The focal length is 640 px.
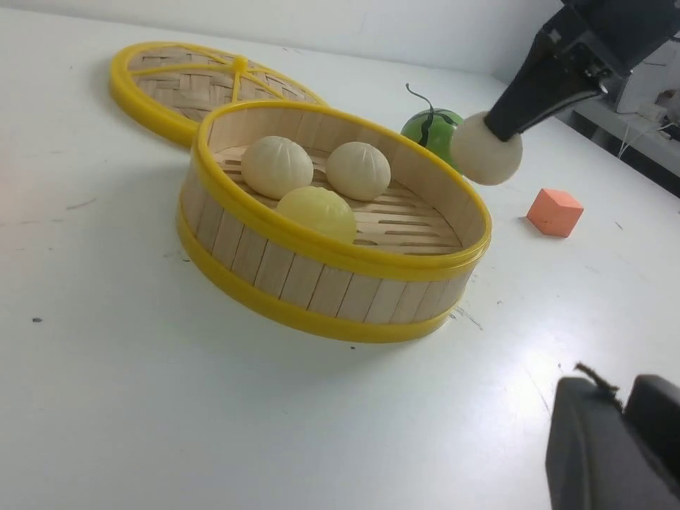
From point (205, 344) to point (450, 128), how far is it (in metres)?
0.35

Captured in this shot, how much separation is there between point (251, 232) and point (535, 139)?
0.67 m

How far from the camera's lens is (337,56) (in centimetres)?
94.6

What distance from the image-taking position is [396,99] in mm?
862

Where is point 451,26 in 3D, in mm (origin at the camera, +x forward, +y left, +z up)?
(1045, -182, 373)

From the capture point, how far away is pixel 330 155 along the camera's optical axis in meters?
0.56

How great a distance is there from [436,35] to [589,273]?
576 millimetres

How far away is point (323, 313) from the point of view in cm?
39.4

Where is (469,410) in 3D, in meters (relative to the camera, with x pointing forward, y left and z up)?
(0.387, -0.079, -0.095)

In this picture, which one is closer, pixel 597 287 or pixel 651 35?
pixel 651 35

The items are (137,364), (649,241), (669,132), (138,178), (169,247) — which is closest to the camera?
(137,364)

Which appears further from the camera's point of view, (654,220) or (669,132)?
(669,132)

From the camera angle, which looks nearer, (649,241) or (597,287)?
(597,287)

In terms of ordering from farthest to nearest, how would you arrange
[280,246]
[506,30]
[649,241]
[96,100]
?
[506,30] > [649,241] > [96,100] > [280,246]

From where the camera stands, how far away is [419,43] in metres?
1.03

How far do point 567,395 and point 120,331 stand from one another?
11.34 inches

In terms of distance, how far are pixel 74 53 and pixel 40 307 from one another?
0.38 meters

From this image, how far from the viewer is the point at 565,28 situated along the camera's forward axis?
1.275 ft

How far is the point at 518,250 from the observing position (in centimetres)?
59.9

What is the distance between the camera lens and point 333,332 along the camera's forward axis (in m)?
0.40

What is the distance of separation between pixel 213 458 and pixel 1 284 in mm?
152

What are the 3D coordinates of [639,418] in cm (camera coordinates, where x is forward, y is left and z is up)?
(10.3, -4.9, -2.7)

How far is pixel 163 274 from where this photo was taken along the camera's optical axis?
39.9 centimetres
